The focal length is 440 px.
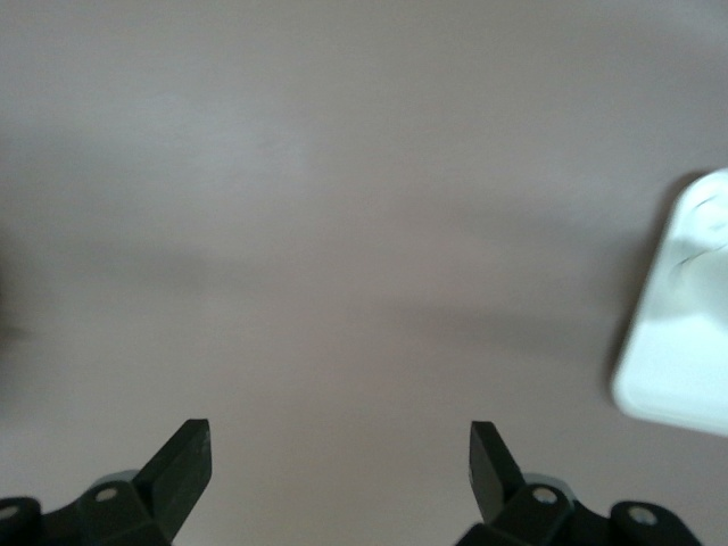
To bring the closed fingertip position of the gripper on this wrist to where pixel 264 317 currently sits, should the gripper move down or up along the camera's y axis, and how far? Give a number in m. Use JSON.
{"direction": "up", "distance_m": 0.026}

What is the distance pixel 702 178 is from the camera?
0.35 meters

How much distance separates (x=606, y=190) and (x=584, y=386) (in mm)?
177

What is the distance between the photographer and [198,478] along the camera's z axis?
143mm

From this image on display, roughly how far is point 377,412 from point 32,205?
363mm

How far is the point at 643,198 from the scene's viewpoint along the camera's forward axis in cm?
36.7

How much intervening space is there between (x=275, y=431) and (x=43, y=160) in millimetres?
319

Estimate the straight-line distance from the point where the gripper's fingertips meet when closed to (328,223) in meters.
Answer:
0.24

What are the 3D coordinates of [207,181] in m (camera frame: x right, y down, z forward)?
(-0.138, -0.083, 0.378)

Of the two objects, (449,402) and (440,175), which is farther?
(449,402)

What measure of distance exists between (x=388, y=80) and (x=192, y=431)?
30.8 centimetres

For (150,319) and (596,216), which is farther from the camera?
(150,319)

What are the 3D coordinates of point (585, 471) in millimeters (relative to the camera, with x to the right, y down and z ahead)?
(210, 187, 422)

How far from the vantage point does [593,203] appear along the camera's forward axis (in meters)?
0.37

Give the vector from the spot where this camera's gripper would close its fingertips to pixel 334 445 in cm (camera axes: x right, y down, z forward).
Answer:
(-2.1, 10.0, 26.2)

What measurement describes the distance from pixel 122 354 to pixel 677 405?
0.52 meters

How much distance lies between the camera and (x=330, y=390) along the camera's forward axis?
415 millimetres

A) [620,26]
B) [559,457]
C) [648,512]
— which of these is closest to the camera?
[648,512]

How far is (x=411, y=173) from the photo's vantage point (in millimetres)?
370

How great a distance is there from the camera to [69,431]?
0.44 m

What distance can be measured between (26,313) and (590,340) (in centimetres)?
52.2

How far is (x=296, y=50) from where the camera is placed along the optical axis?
0.35m

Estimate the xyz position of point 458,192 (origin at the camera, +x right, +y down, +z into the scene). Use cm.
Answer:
(7.7, -7.2, 37.2)

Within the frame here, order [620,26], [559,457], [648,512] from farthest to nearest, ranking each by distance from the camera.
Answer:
[559,457]
[620,26]
[648,512]

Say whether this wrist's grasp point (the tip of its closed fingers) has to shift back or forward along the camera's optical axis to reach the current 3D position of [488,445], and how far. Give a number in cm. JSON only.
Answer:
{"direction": "back", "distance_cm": 3.3}

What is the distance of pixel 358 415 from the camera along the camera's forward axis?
0.42 meters

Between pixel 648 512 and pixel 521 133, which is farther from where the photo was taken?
pixel 521 133
